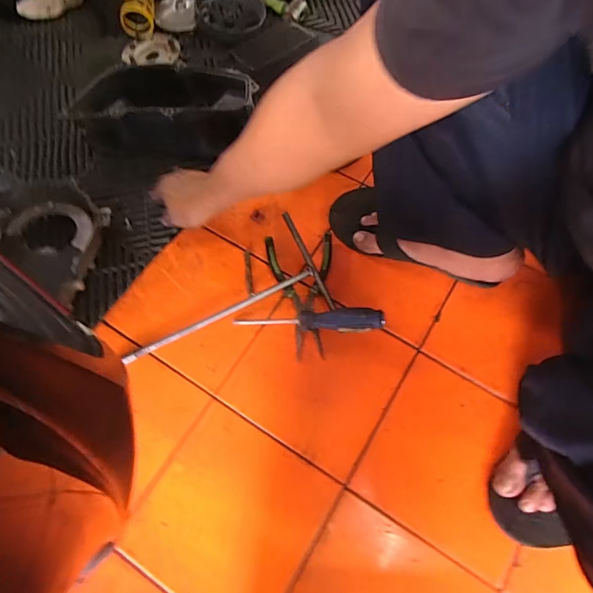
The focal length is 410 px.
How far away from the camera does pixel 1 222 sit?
59.8 centimetres

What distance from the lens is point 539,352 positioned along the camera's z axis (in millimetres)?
543

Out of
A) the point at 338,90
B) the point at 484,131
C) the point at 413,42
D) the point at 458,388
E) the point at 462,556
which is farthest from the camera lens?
the point at 458,388

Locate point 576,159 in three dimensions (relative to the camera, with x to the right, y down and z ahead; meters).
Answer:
(0.227, -0.111, 0.331)

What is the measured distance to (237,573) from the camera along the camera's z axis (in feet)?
1.52

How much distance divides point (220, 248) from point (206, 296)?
0.08 meters

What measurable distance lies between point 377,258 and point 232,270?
21.6 centimetres

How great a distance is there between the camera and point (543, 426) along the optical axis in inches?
9.37

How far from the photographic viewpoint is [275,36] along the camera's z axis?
73.8 centimetres

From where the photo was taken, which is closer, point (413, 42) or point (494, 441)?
point (413, 42)

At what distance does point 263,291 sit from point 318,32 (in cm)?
51.9

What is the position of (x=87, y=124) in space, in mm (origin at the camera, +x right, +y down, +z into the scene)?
(-317, -261, 628)

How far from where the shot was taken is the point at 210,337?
56.7cm

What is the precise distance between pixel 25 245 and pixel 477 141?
60.7cm

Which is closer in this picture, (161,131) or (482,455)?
(482,455)

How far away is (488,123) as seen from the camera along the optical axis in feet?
1.15

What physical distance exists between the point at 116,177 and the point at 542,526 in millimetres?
765

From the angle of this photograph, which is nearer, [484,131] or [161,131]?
[484,131]

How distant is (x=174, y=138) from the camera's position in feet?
2.09

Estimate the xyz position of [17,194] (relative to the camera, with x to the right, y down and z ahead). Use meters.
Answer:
(-0.416, -0.153, 0.620)

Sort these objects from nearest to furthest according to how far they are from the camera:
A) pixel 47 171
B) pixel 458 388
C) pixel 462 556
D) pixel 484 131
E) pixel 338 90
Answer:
pixel 338 90
pixel 484 131
pixel 462 556
pixel 458 388
pixel 47 171

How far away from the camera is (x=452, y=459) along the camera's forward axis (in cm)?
51.0

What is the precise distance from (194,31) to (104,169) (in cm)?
34.3
